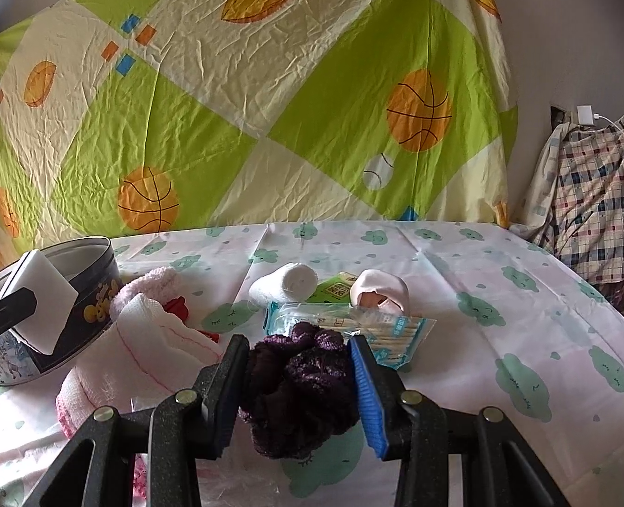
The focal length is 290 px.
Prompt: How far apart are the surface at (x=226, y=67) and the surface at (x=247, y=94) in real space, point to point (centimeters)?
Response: 6.7 cm

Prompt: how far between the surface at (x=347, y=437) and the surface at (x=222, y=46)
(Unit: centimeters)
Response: 56.2 cm

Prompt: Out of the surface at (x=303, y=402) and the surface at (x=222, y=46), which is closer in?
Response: the surface at (x=303, y=402)

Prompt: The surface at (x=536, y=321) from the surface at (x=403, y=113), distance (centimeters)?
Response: 40.7 cm

